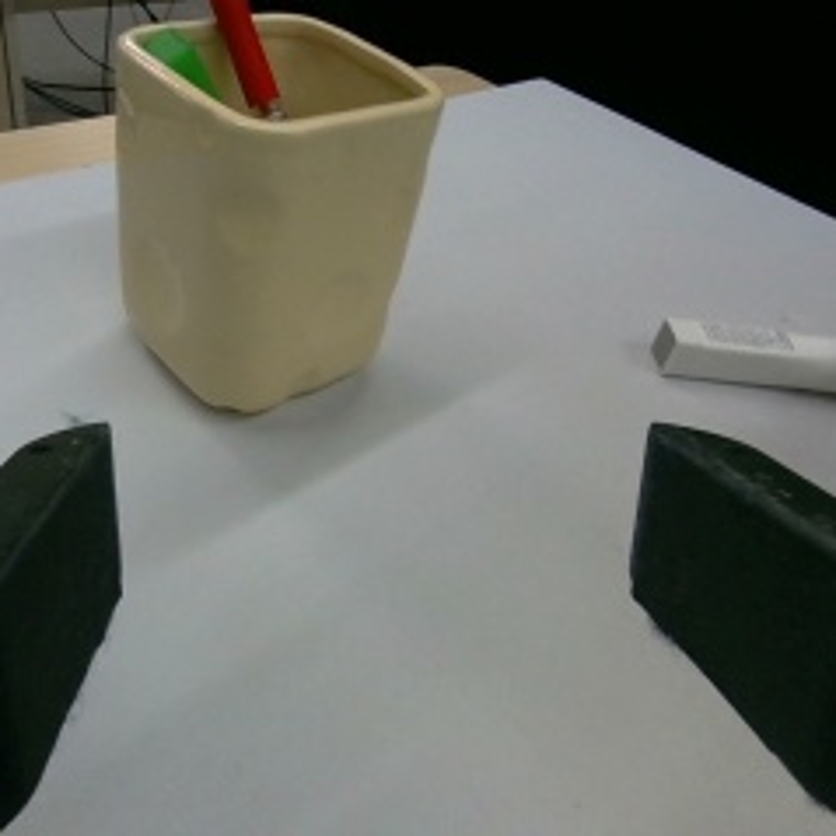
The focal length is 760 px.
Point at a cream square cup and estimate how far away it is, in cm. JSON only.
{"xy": [267, 204], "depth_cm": 21.1}
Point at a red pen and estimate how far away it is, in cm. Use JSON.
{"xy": [257, 82], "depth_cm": 25.4}
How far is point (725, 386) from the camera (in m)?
0.339
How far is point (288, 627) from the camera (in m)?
0.219
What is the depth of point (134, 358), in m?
0.296
